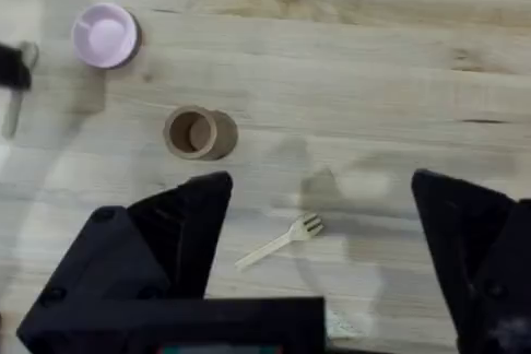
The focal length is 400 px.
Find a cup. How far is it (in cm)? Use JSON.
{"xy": [191, 133], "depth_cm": 46.0}
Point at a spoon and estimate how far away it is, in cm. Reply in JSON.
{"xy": [13, 108], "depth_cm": 49.1}
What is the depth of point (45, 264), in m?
0.480
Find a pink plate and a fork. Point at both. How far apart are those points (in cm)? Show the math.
Pink plate: pixel (107, 35), depth ≈ 48.5 cm
Fork: pixel (281, 240), depth ≈ 46.7 cm
Gap in the image plane ≈ 32.5 cm
Depth gap = 48.5 - 46.7 = 1.8 cm
Straight-line distance = √(gap in the image plane² + depth gap²) = √(32.5² + 1.8²) = 32.5 cm
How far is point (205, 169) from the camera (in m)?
0.477
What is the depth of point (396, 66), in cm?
47.5
